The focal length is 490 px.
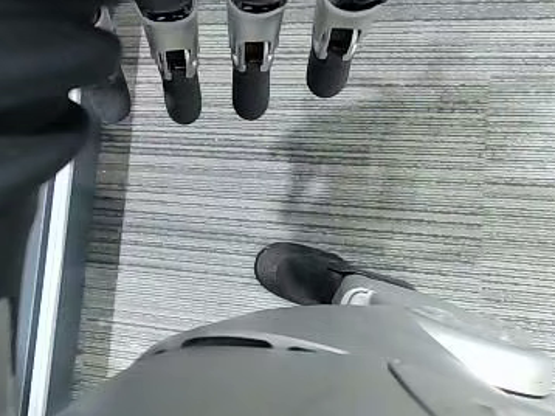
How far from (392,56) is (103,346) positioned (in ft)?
1.54

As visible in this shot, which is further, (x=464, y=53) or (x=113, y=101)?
(x=464, y=53)

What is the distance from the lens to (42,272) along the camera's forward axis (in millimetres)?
437

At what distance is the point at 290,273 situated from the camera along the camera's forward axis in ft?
1.73

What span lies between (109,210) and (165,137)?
0.11 metres

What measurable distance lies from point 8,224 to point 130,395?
55 millimetres

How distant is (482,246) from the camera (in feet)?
1.79

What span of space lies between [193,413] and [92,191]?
518mm

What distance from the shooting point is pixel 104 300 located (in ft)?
1.89

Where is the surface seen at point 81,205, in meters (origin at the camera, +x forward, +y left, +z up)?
(0.542, 0.226, 0.002)

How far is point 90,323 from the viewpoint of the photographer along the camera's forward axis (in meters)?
0.57

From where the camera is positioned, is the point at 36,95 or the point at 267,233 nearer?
the point at 36,95

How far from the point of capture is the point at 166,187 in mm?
577

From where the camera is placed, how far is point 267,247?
0.55 m

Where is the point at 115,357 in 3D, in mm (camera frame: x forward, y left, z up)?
(571, 191, -176)

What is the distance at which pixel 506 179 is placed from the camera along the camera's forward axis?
546 mm

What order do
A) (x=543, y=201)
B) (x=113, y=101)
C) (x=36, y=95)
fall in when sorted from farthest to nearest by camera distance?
(x=543, y=201) → (x=113, y=101) → (x=36, y=95)

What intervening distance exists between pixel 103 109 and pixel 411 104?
1.472 ft

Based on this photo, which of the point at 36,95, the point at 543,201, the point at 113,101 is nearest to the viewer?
the point at 36,95

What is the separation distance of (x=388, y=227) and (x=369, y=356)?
0.41 meters

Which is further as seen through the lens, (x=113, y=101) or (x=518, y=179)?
(x=518, y=179)

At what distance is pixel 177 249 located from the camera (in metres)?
0.58

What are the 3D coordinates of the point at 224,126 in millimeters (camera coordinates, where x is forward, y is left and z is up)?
(568, 63, 96)
